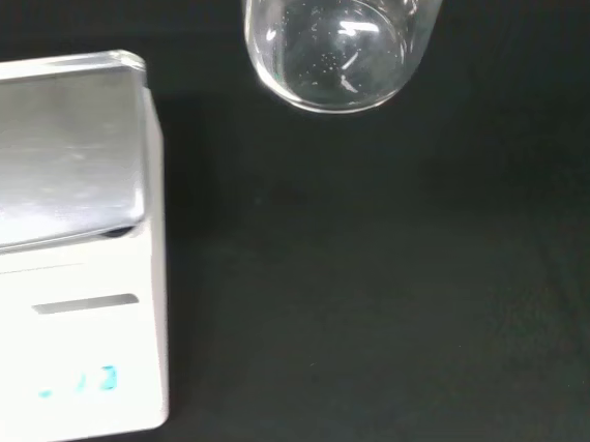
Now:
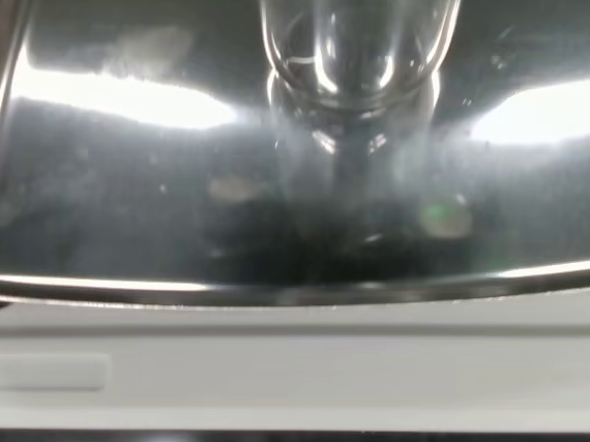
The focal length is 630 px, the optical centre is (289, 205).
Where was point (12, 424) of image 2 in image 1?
out of view
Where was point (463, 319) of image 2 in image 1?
[59, 260]
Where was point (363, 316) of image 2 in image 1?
[16, 264]
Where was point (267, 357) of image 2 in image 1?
out of view
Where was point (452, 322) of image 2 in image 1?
[55, 262]
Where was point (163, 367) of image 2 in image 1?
out of view
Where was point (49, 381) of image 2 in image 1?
out of view
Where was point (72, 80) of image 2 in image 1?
out of view
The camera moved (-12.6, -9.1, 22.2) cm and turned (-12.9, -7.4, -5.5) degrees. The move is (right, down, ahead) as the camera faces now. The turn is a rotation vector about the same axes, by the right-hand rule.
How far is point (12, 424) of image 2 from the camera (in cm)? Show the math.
Same point in image 1: out of view, so can't triangulate
Depth ≈ 15.3 cm
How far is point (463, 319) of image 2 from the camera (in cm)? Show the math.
Same point in image 1: (59, 260)
Lens distortion: small
Without the rotation = (59, 260) rotated by (12.9, 7.4, 5.5) degrees = (149, 100)
Disparity in x = 149 - 463 = -314 px
Pixels from centre = 149 - 289 = -140 px
Depth = (focal length × move right - pixels from centre × move ahead) / disparity = (630 × (-12.6) - (-140) × 22.2) / (-314) = (-7938 - (-3108)) / (-314) = -4830 / (-314) = 15.4 cm
